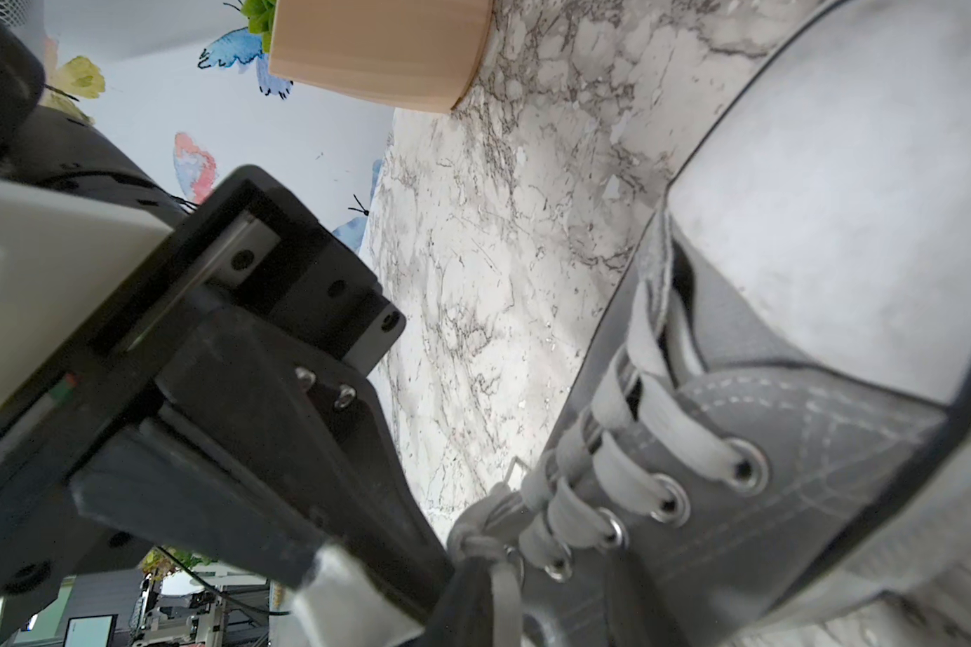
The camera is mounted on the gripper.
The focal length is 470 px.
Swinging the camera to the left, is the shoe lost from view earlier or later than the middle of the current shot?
Earlier.
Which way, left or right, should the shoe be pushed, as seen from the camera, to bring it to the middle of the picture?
Left.
